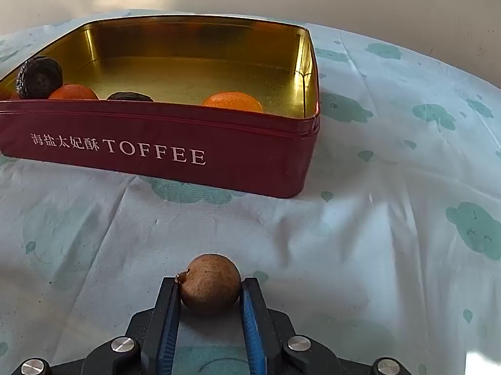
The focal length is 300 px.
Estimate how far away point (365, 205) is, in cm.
15.7
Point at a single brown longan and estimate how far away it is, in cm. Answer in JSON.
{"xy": [209, 283], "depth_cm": 11.1}
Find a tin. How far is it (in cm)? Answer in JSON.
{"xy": [162, 153], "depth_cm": 16.0}
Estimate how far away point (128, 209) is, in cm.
16.1
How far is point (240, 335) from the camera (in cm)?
11.8
